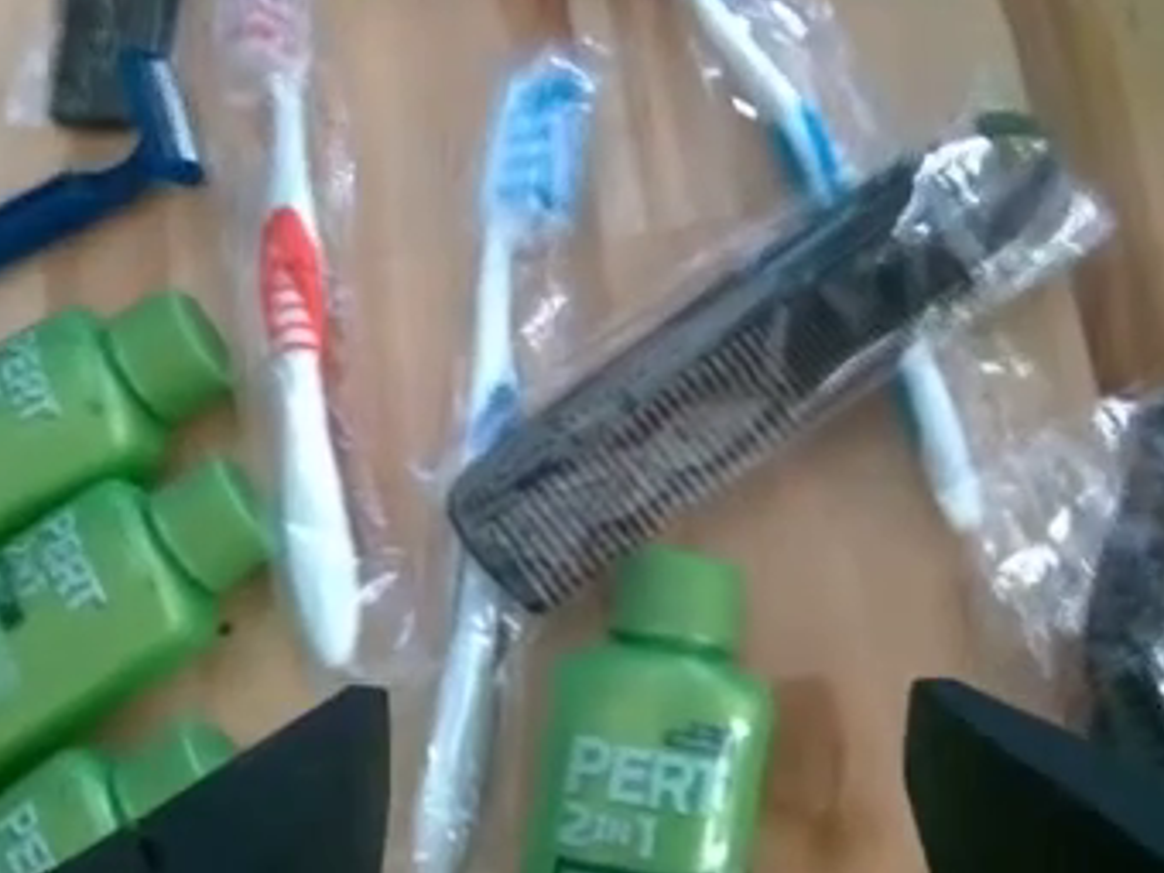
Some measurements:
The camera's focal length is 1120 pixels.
Tell me which of the lone green bottle and the black comb sits nearer to the lens.
(1) the black comb
(2) the lone green bottle
Answer: 2
